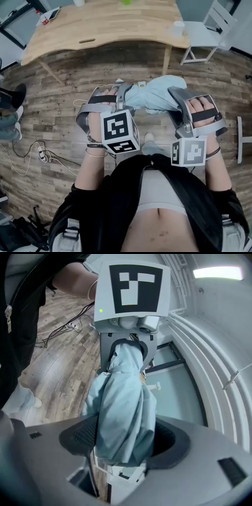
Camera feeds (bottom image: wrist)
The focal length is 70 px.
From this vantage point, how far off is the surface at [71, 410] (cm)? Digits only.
79.8
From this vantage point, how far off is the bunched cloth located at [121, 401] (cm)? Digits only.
8.3
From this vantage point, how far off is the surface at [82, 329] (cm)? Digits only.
117.2
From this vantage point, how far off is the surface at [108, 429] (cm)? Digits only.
6.7
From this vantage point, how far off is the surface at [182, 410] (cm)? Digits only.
116.8
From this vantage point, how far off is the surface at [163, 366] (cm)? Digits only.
172.3
